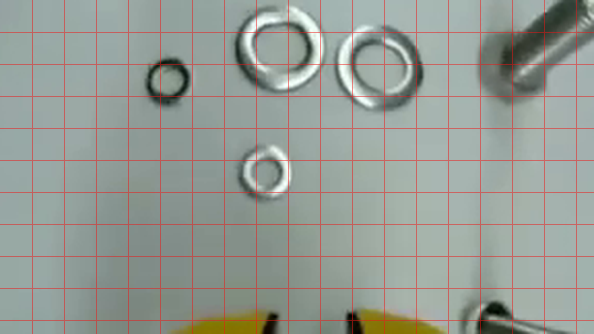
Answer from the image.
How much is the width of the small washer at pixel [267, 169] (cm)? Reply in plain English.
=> A grasp on the small washer at pixel [267, 169] requires a jaw opening of about 1.9 cm.
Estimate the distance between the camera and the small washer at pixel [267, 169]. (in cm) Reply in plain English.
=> The camera depth at the small washer at pixel [267, 169] is 15.7 cm.
